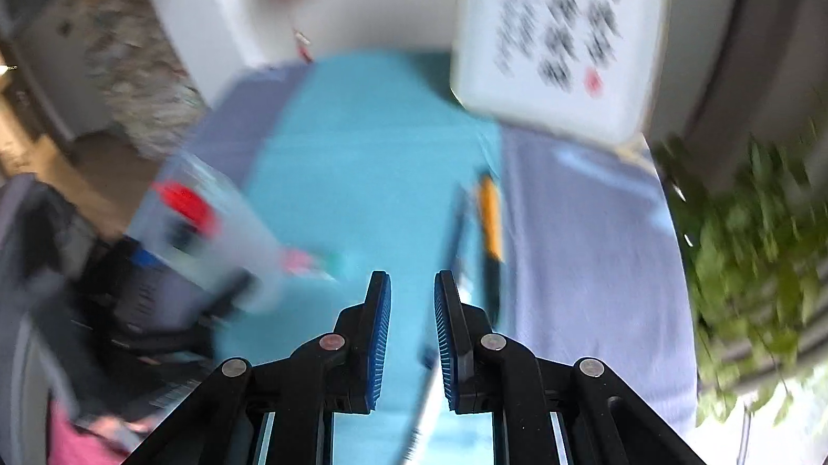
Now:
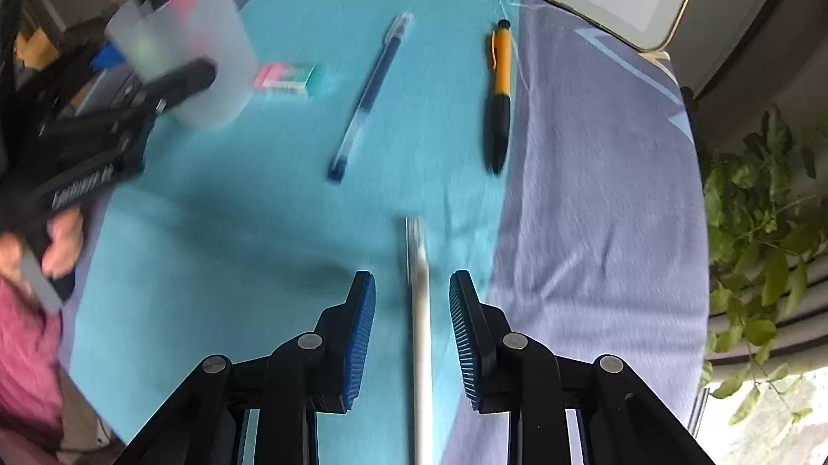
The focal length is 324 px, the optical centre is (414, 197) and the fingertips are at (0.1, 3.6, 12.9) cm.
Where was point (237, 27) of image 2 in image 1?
[259, 230]
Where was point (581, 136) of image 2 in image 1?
[565, 273]
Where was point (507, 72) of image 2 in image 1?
[496, 232]
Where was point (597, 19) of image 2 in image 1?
[570, 128]
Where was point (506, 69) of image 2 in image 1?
[495, 228]
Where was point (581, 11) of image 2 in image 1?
[556, 124]
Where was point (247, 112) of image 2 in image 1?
[281, 294]
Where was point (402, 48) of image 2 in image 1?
[404, 221]
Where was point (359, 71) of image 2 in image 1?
[371, 250]
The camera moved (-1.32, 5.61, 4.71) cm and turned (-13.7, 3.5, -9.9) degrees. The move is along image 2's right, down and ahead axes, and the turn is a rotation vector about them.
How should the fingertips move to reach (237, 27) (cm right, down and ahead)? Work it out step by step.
Match in image 1: (259, 230)
Lens distortion: too large to triangulate
Estimated depth ≈ 15.4 cm
Right of the camera ≈ -10.7 cm
Down from the camera ≈ -10.3 cm
Offset = (right, down, depth) - fingertips = (-10.7, -10.3, 15.4) - (0.1, 3.6, 12.9) = (-10.8, -13.9, 2.5) cm
Between the fingers? no
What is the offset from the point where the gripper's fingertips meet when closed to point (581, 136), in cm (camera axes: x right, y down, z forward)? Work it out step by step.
Match in image 1: (565, 273)
Lens distortion: too large to triangulate
Estimated depth ≈ 17.4 cm
Right of the camera ≈ 10.0 cm
Down from the camera ≈ -3.7 cm
Offset = (right, down, depth) - fingertips = (10.0, -3.7, 17.4) - (0.1, 3.6, 12.9) = (9.9, -7.3, 4.5) cm
Between the fingers? no
